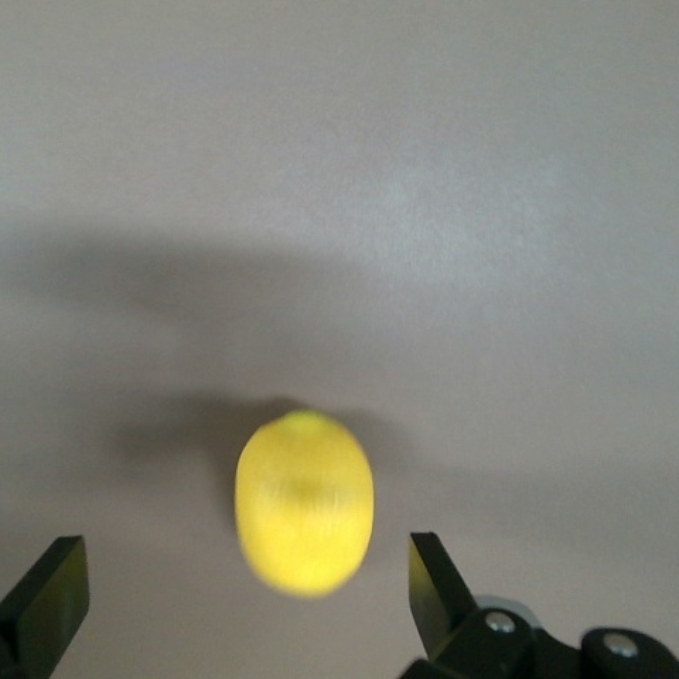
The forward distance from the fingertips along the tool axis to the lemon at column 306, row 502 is 32 mm.
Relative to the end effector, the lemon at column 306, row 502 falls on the right.
